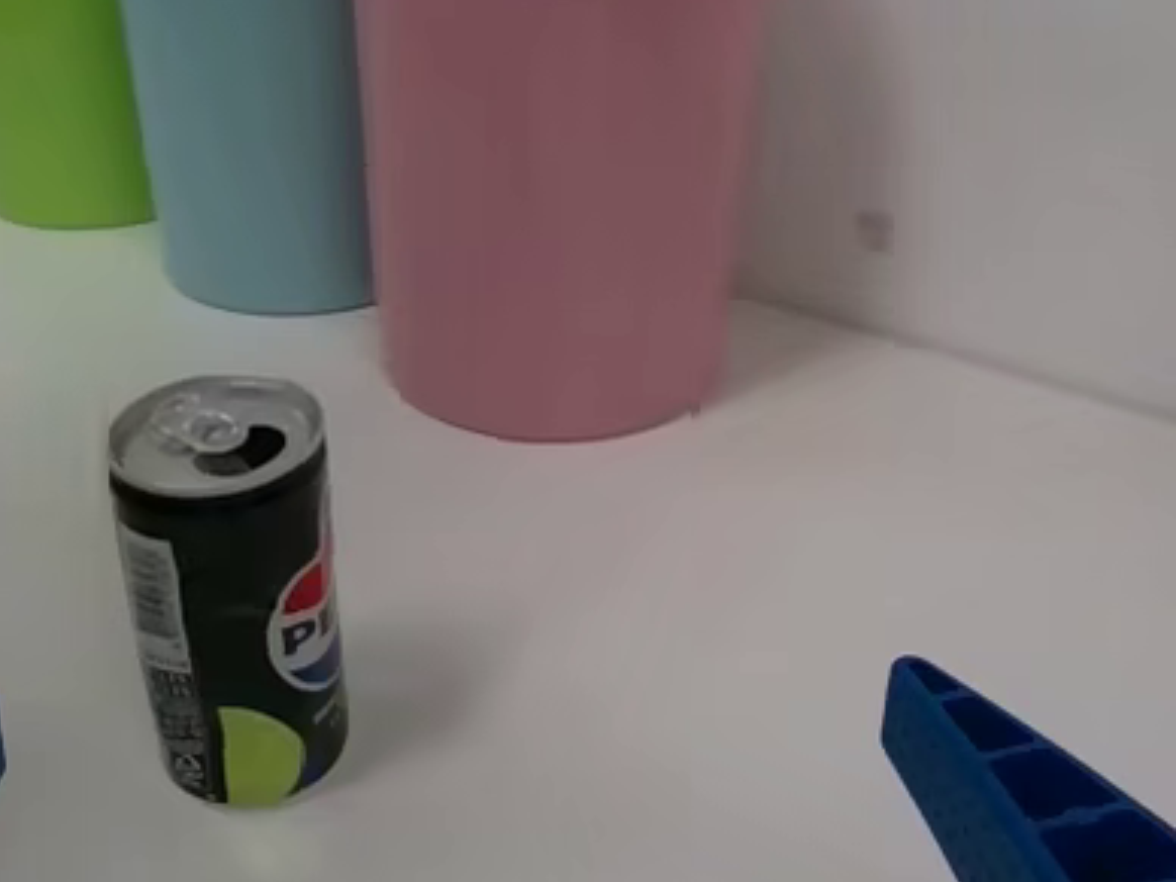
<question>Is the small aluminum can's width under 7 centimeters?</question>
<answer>Yep</answer>
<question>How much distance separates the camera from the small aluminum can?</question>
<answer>Approximately 28.1 centimeters</answer>
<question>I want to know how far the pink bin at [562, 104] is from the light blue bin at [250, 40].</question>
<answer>Approximately 16.7 centimeters</answer>
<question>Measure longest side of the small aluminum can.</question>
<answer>Approximately 11.4 centimeters</answer>
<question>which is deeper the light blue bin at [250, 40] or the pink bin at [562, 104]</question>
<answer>The light blue bin</answer>
